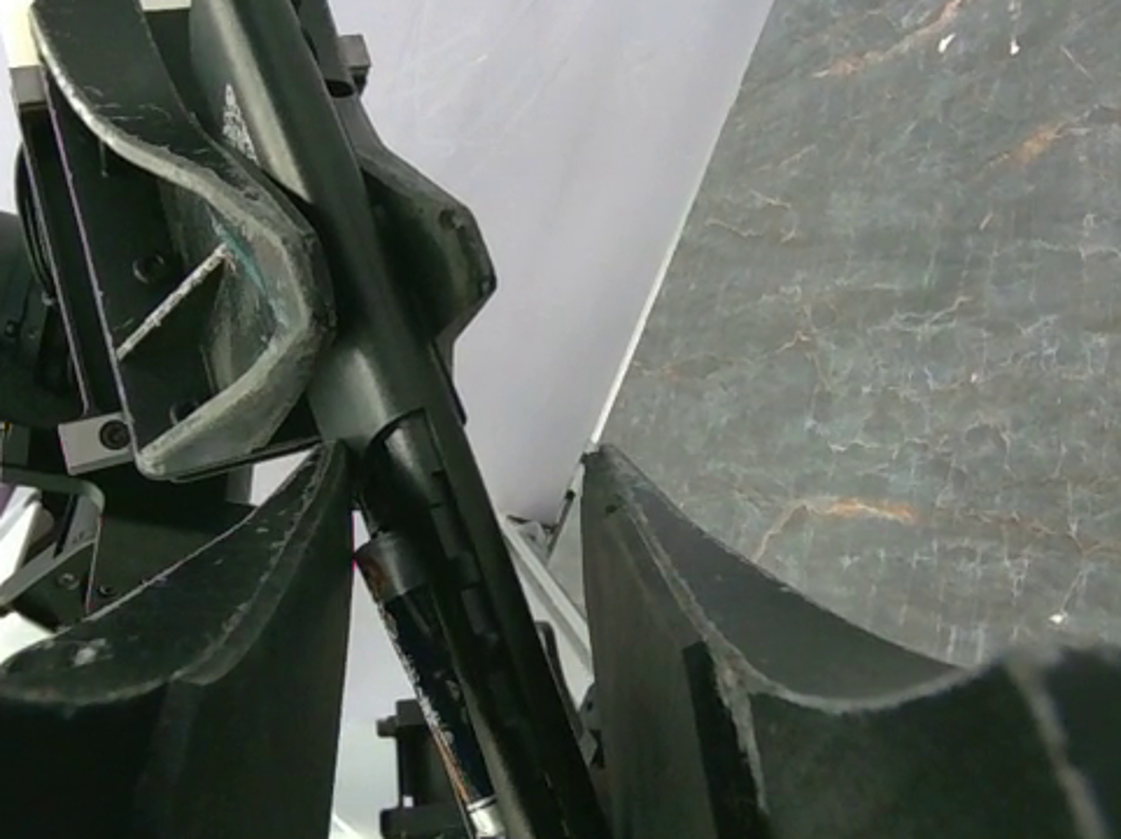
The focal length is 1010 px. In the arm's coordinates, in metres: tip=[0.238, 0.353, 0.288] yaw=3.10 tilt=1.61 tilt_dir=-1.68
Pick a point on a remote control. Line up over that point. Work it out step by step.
Remote control: at (397, 429)
Going straight down, the gripper lands at: (471, 463)
Gap right in the image ≈ 0.010 m, ignoring height (the point only appears left of the landing spot because of the viewpoint)
Gap up in the image ≈ -0.007 m, ignoring height (the point only appears above the landing spot because of the viewpoint)
Image right, in the arm's axes = (cos(yaw), sin(yaw)) = (cos(3.10), sin(3.10)) = (-0.999, 0.042)
Image up, in the arm's axes = (-sin(yaw), cos(yaw)) = (-0.042, -0.999)
Move = gap right × image right + gap up × image up = 0.010 × (-0.999, 0.042) + (-0.007) × (-0.042, -0.999) = (-0.010, 0.007) m
Goal = tip + move = (0.238, 0.353) + (-0.010, 0.007) = (0.228, 0.360) m
Distance to move = √((-0.010)² + 0.007²) = 0.012 m
Lined up before the move (within 0.02 m)? 0.012 < 0.02, so yes
